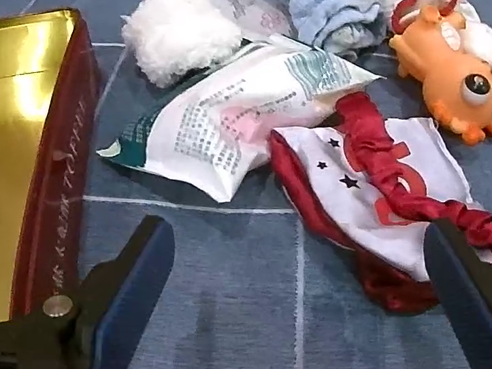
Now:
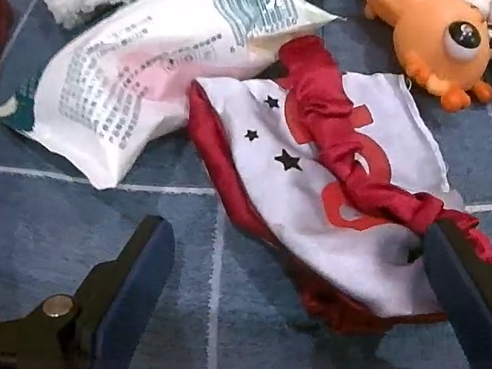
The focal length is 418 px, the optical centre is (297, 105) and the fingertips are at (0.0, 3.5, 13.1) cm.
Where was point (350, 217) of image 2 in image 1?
[396, 221]
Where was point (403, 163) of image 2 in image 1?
[436, 183]
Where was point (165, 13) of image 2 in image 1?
[253, 76]
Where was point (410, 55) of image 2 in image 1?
[436, 103]
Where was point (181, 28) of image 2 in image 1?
[266, 88]
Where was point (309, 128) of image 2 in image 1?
[362, 160]
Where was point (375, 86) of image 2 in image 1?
[411, 127]
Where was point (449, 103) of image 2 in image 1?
[469, 139]
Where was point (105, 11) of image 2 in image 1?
[194, 74]
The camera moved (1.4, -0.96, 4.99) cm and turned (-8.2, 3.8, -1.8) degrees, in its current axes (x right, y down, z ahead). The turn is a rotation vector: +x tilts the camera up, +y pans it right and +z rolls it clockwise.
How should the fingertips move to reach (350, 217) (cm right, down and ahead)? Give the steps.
Match in image 1: (396, 221)
Lens distortion: small
With the camera's turn undone = (396, 221) rotated by (8.2, -3.8, 1.8) degrees = (362, 160)
Parallax in y = 160 - 217 = -57 px
Pixels from centre = 160 - 105 = 55 px
Depth = (focal length × move down - pixels from centre × move ahead) / parallax = (418 × (-0.96) - 55 × 4.99) / (-57) = (-401.28 - 274.45) / (-57) = -675.73 / (-57) = 11.9 cm
Right of the camera = (x - centre x) × depth / focal length = (350 - 297) × 11.9 / 418 = 1.5 cm
Down from the camera = (y - centre y) × depth / focal length = (217 - 105) × 11.9 / 418 = 3.2 cm
From the fingertips = (right, down, depth) - fingertips = (1.5, 3.2, 11.9) - (0.0, 3.5, 13.1) = (1.5, -0.3, -1.2) cm
Would closing now pinch that exact spot? yes
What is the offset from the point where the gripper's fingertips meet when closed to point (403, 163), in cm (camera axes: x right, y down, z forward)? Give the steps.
Match in image 1: (436, 183)
Lens distortion: too large to triangulate
Estimated depth ≈ 13.8 cm
Right of the camera = (x - centre x) × depth / focal length = (403 - 297) × 13.8 / 418 = 3.5 cm
Down from the camera = (y - centre y) × depth / focal length = (163 - 105) × 13.8 / 418 = 1.9 cm
From the fingertips = (right, down, depth) - fingertips = (3.5, 1.9, 13.8) - (0.0, 3.5, 13.1) = (3.5, -1.6, 0.7) cm
Would closing now pinch that exact spot? maybe
